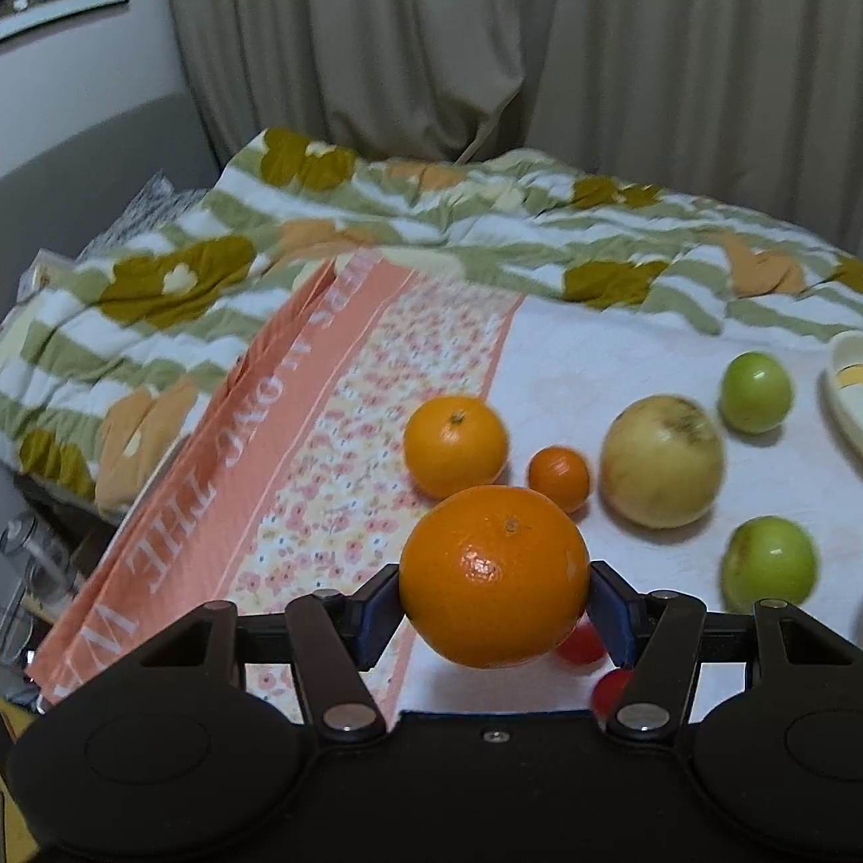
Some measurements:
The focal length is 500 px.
<question>What's the orange at (493, 569)'s width?</question>
<answer>0.053 m</answer>
<question>What is the depth value of the orange at (493, 569)?</question>
<answer>0.124 m</answer>
